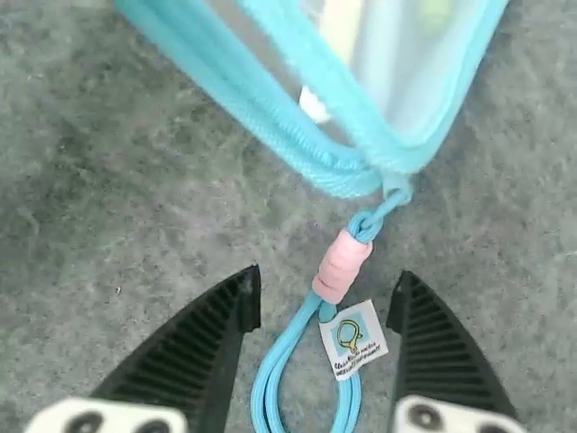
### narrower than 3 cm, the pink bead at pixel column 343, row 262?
Yes

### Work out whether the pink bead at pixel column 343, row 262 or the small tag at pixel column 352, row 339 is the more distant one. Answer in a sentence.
Checking the pink bead at pixel column 343, row 262 against the small tag at pixel column 352, row 339, the farther from the camera turns out to be the small tag.

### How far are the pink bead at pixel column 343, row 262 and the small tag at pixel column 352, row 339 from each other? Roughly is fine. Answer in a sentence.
From the pink bead at pixel column 343, row 262 to the small tag at pixel column 352, row 339 it is 5 cm.

